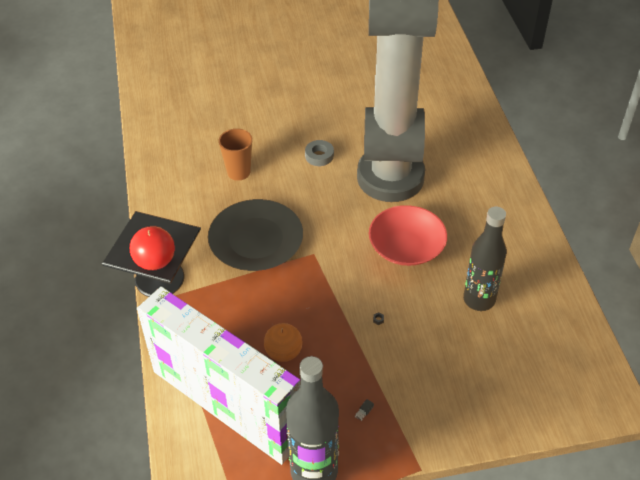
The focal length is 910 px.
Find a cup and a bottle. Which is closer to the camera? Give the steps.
Cup: pixel (236, 153), depth ≈ 181.2 cm
Bottle: pixel (486, 263), depth ≈ 155.9 cm
Depths: 155.9 < 181.2
Closer to the camera: bottle
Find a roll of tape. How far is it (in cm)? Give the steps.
Position in the image: (319, 158)
Edge pixels: (305, 153), (333, 153)
Span in pixels = 333 - 305 = 28 px
True span ≈ 5.8 cm
Distance = focal length · true span / span in pixels = 910 · 5.8 / 28 = 188.5 cm
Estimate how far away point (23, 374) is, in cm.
267.2
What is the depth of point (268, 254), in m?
1.747
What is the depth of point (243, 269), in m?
1.708
